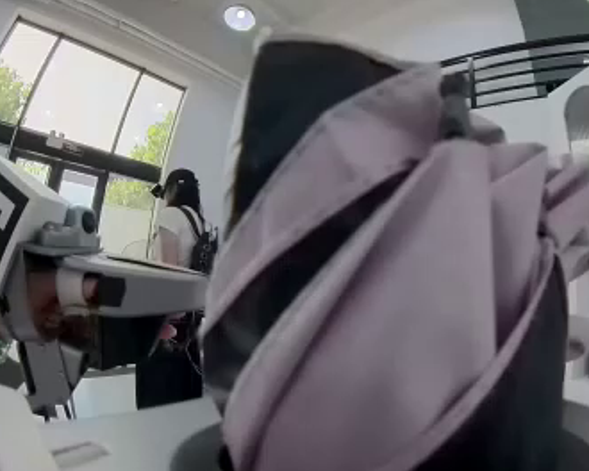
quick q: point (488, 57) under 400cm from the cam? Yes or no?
yes
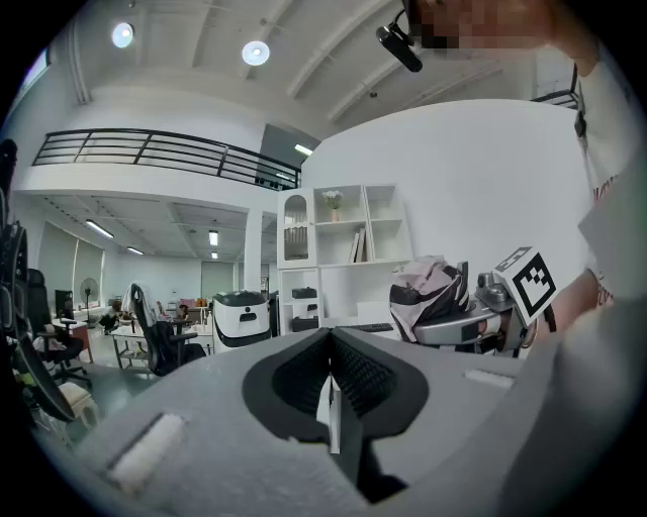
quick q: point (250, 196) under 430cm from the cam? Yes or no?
yes
